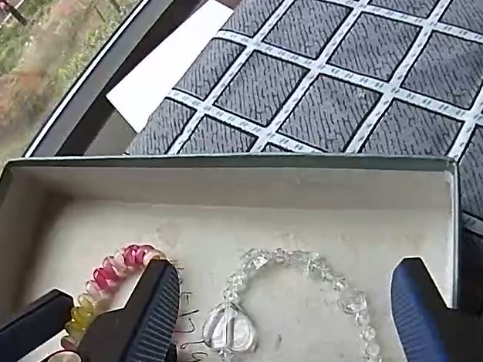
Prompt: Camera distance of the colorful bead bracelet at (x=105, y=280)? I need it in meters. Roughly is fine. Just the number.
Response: 0.19

